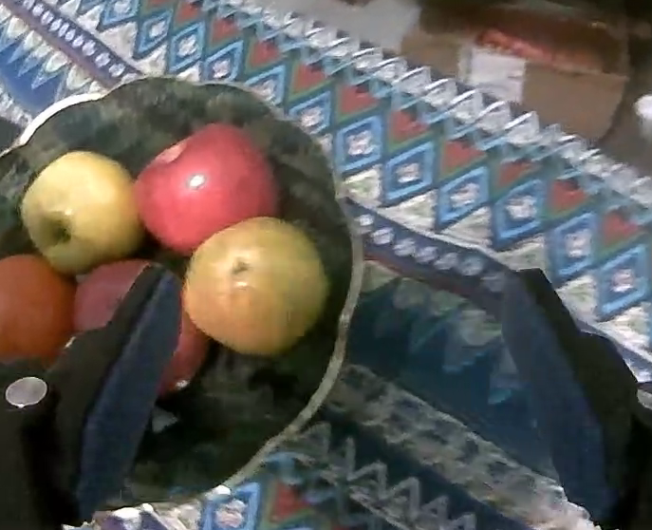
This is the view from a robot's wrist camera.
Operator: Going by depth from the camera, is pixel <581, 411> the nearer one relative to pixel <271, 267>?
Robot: Yes.
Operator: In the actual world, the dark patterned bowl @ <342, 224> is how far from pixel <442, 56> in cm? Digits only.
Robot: 43.4
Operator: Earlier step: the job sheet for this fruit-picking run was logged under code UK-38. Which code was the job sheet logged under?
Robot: UK-38
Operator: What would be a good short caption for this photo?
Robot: A gripper reaches toward a bowl of fruit on a patterned cloth.
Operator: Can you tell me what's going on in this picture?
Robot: A gripper with two dark fingers is held over a dark bowl of red, yellow and orange fruit on a colourful patterned cloth.
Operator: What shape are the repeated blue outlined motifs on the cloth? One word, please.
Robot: Diamonds
